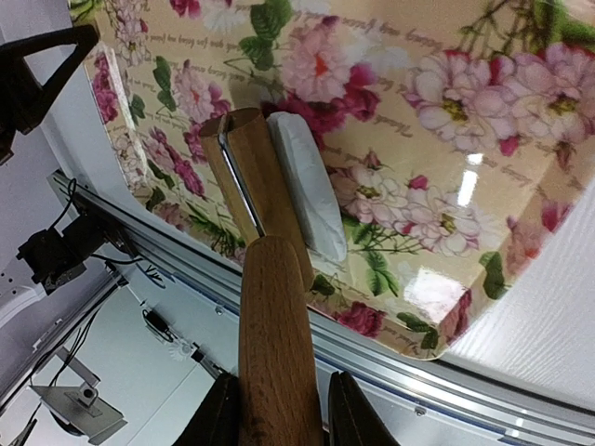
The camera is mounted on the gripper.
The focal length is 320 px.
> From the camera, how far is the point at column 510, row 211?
roughly 10.5 cm
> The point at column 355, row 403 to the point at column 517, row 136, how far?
roughly 9.7 cm
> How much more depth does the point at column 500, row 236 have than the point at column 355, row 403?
roughly 4.5 cm
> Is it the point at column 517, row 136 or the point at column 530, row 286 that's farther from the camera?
the point at column 530, row 286
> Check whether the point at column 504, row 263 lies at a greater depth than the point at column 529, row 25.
yes
